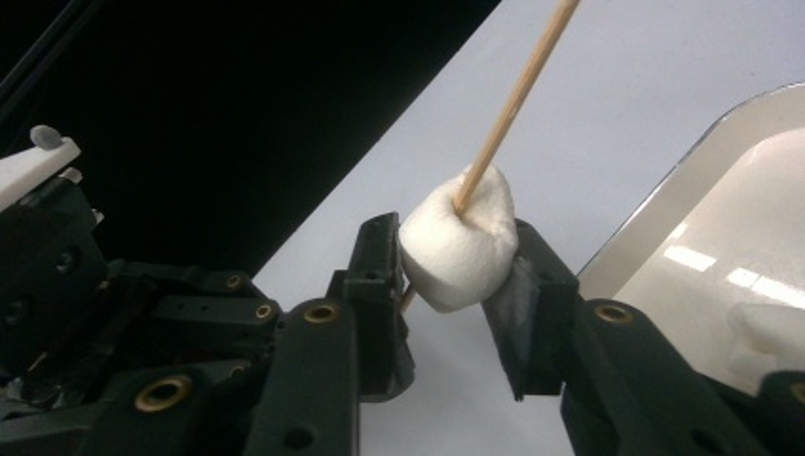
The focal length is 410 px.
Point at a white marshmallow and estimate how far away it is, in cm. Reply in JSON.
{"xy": [460, 251], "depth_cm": 8.5}
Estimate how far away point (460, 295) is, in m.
0.09
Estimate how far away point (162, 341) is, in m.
0.15
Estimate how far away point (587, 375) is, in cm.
6.1
